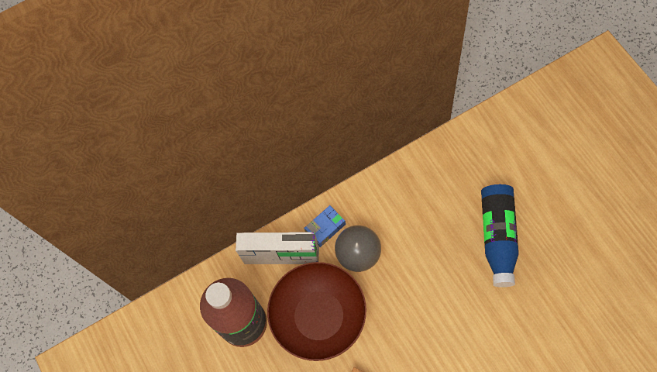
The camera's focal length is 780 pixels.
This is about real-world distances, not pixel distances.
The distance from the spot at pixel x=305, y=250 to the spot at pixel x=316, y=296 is 8.3 cm.
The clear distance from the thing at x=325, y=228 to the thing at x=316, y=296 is 3.6 cm.
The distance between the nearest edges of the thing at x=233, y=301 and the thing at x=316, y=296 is 0.6 cm.
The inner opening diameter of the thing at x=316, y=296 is 13.4 cm.
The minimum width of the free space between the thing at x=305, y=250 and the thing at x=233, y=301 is 5.1 cm.
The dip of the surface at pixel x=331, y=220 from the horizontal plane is 0°.
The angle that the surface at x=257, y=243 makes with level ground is 0°.
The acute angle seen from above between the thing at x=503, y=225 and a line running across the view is 89°.
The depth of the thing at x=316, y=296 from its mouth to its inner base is 3.6 cm.
